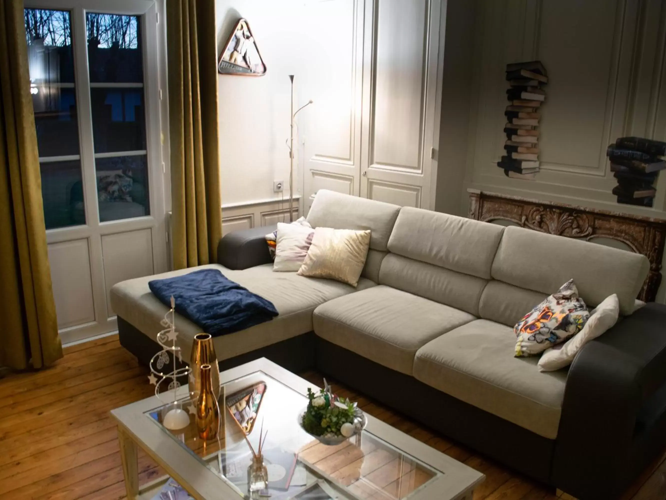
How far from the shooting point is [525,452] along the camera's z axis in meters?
2.53

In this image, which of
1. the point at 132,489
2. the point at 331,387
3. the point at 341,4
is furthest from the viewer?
the point at 341,4

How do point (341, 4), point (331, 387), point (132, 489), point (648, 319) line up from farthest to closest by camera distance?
1. point (341, 4)
2. point (331, 387)
3. point (648, 319)
4. point (132, 489)

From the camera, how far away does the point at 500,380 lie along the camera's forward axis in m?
2.54

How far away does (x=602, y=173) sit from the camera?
11.9ft

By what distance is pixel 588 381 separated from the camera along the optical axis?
2.32m

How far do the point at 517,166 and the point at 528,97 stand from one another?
0.44 meters

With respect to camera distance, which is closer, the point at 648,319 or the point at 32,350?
the point at 648,319

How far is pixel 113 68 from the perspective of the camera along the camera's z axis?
3740 mm

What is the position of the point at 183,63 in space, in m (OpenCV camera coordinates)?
(-0.94, -1.17, 3.82)

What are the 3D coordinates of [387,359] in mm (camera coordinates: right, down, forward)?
(265, 530, 2964)

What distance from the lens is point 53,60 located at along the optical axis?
137 inches

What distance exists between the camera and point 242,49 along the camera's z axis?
426 centimetres

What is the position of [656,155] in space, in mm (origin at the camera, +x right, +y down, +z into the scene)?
(1781, -520, 3386)

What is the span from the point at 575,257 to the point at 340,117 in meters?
2.30

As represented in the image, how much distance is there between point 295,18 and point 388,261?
2085 mm

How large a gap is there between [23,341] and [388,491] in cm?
245

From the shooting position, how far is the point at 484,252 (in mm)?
3293

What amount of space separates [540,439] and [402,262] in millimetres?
1457

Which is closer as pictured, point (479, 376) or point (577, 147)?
point (479, 376)

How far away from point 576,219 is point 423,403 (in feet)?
5.40

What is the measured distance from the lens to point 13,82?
10.3 feet

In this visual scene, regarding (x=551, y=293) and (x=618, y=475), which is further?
(x=551, y=293)
